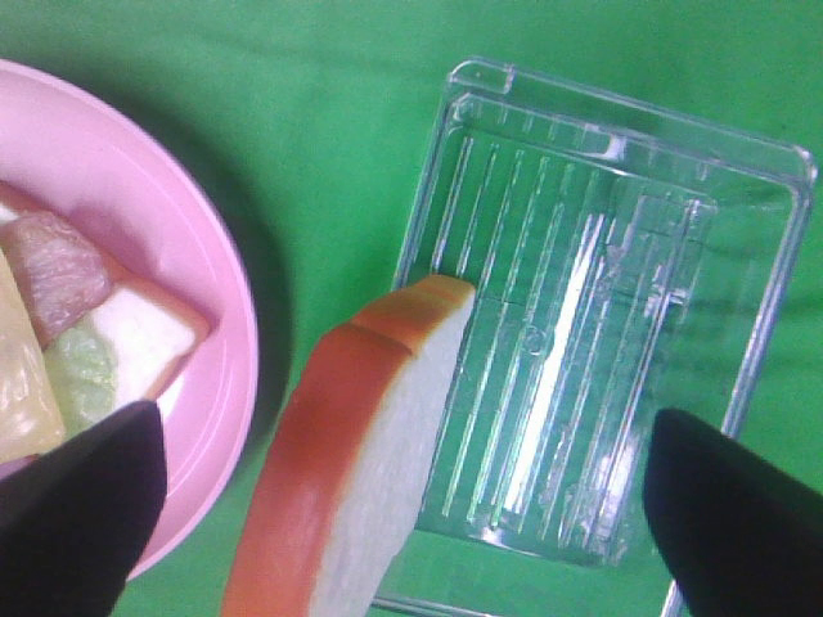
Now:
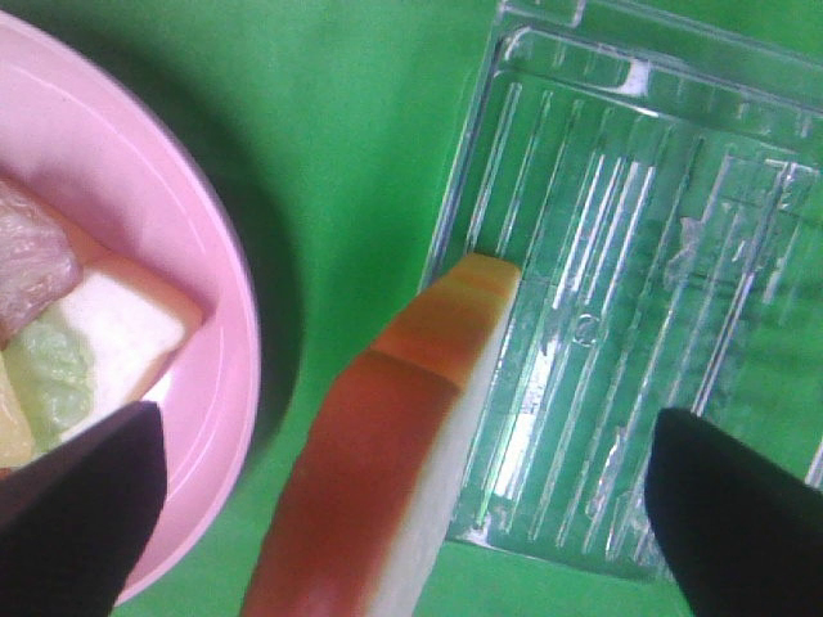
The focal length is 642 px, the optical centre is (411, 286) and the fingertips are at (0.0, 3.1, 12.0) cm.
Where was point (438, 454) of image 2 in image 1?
[397, 397]
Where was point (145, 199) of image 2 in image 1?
[164, 229]
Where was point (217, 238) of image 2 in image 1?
[224, 261]
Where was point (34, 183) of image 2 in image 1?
[71, 217]
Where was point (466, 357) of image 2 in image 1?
[420, 333]
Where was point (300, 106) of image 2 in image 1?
[293, 155]
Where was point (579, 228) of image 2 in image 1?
[523, 254]
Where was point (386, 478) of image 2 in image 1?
[355, 405]
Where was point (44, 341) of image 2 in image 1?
[77, 345]
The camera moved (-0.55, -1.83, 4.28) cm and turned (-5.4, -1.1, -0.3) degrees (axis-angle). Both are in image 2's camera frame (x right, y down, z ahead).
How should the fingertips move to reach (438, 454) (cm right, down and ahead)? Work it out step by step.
In image 1: (397, 397)
Lens distortion: small
Without the rotation = (397, 397) rotated by (5.4, 1.1, 0.3) degrees = (409, 335)
Shift in y = 335 - 454 = -119 px
Pixels from centre = 335 - 286 = 49 px
Depth = (focal length * move down - pixels from centre * move ahead) / shift = (642 * (-1.83) - 49 * 4.28) / (-119) = (-1174.86 - 209.72) / (-119) = -1384.58 / (-119) = 11.6 cm
Right of the camera = (x - centre x) * depth / focal length = (438 - 411) * 11.6 / 642 = 0.5 cm
Down from the camera = (y - centre y) * depth / focal length = (454 - 286) * 11.6 / 642 = 3.0 cm
From the fingertips = (right, down, depth) - fingertips = (0.5, 3.0, 11.6) - (0.0, 3.1, 12.0) = (0.5, -0.1, -0.4) cm
Between the fingers? yes
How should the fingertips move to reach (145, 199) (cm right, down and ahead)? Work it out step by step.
In image 1: (164, 229)
Lens distortion: small
Without the rotation = (164, 229) rotated by (5.4, 1.1, 0.3) degrees = (175, 167)
Shift in y = 167 - 199 = -32 px
Pixels from centre = 167 - 286 = -119 px
Depth = (focal length * move down - pixels from centre * move ahead) / shift = (642 * (-1.83) - (-119) * 4.28) / (-32) = (-1174.86 - (-509.32)) / (-32) = -665.54 / (-32) = 20.8 cm
Right of the camera = (x - centre x) * depth / focal length = (145 - 411) * 20.8 / 642 = -8.6 cm
Down from the camera = (y - centre y) * depth / focal length = (199 - 286) * 20.8 / 642 = -2.8 cm
From the fingertips = (right, down, depth) - fingertips = (-8.6, -2.8, 20.8) - (0.0, 3.1, 12.0) = (-8.6, -5.9, 8.8) cm
Between the fingers? no
